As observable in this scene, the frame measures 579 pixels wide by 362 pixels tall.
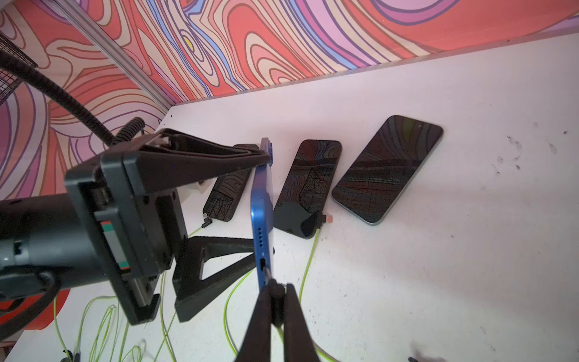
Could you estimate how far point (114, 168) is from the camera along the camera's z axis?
0.10 m

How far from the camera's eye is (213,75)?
22.82 inches

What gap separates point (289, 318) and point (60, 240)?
0.14m

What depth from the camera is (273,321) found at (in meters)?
0.07

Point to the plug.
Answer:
(267, 273)

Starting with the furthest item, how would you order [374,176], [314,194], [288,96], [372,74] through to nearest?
[288,96]
[372,74]
[314,194]
[374,176]

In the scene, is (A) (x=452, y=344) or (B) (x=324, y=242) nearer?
(A) (x=452, y=344)

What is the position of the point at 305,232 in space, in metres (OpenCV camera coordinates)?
(0.034, 0.065, 0.274)

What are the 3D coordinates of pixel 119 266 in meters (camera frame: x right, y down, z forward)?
(-0.092, 0.046, 0.117)

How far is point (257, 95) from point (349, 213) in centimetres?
36.9

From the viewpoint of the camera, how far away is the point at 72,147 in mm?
557

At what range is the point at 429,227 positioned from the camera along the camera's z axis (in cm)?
22.0

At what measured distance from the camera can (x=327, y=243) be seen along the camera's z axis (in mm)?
259

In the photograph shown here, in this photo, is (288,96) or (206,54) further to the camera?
(206,54)

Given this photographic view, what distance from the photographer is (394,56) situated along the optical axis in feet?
1.24

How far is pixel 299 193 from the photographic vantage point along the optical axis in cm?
30.6

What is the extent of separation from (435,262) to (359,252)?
7.2 cm

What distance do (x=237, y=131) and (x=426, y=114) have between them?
1.173 ft
